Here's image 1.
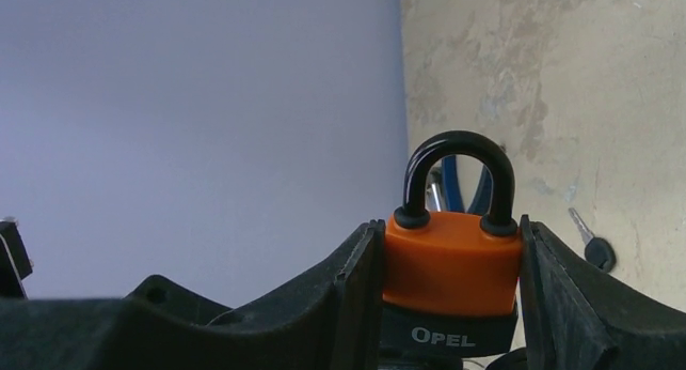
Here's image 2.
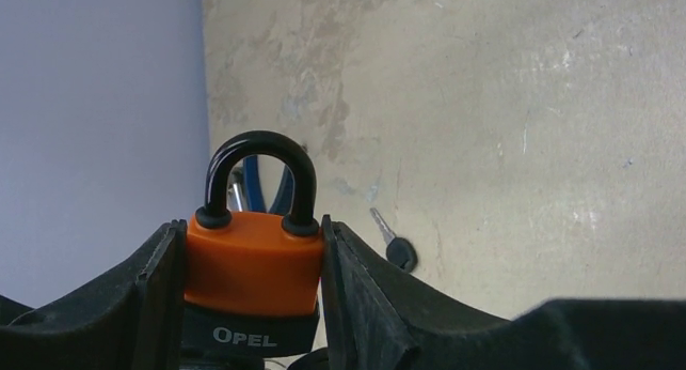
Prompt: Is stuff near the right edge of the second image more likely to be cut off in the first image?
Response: yes

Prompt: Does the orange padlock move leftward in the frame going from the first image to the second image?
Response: yes

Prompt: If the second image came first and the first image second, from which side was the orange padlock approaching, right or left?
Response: left

